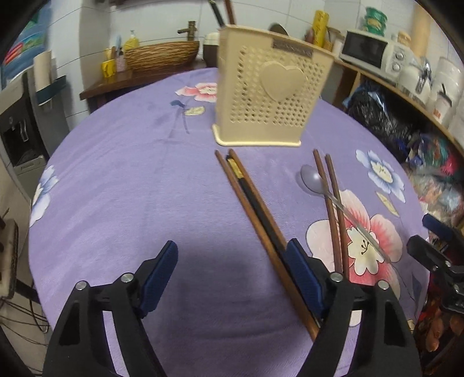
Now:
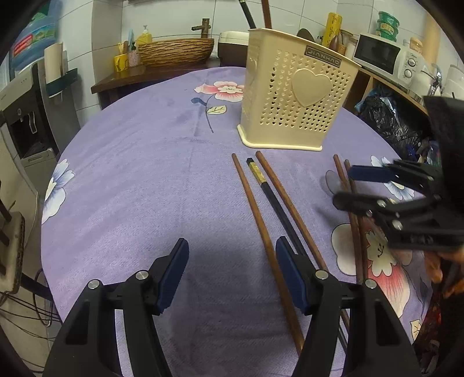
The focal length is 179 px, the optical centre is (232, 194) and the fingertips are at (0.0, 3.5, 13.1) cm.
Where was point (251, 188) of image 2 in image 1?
[221, 186]
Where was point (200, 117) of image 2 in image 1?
[177, 118]
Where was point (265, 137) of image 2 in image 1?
[238, 135]
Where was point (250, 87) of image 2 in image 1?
[220, 85]
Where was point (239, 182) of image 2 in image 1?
[209, 181]
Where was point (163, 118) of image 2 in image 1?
[142, 121]
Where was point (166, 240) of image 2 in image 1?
[135, 239]
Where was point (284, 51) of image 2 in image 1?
[250, 46]
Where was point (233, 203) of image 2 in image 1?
[201, 201]
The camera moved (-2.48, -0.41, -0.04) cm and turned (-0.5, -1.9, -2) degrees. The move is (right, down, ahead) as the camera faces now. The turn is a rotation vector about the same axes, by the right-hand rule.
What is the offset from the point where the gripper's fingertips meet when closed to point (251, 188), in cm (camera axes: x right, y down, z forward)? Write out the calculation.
In image 1: (221, 186)
Lens distortion: small
Corrected for the turn = (221, 186) rotated by (0.5, 1.9, 2) degrees = (227, 184)
Disparity in x = 227 - 251 = -24 px
Pixels from centre = 227 - 232 = -5 px
Depth = (focal length × move right - pixels from centre × move ahead) / disparity = (179 × (-2.48) - (-5) × (-0.04)) / (-24) = (-443.92 - 0.2) / (-24) = -444.12 / (-24) = 18.5 cm
Right of the camera = (x - centre x) × depth / focal length = (251 - 232) × 18.5 / 179 = 2.0 cm
Down from the camera = (y - centre y) × depth / focal length = (188 - 194) × 18.5 / 179 = -0.6 cm
From the fingertips = (right, down, depth) - fingertips = (2.0, -0.6, 18.5) - (0.0, 3.5, 13.1) = (2.0, -4.1, 5.4) cm
Would closing now pinch that exact spot? no
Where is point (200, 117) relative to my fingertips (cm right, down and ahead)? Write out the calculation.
In image 1: (177, 118)
Lens distortion: too large to triangulate
Depth by eye ≈ 26.8 cm
Right of the camera ≈ -5.2 cm
Down from the camera ≈ -12.7 cm
From the fingertips = (right, down, depth) - fingertips = (-5.2, -12.7, 26.8) - (0.0, 3.5, 13.1) = (-5.2, -16.2, 13.7) cm
Would closing now pinch that exact spot? no
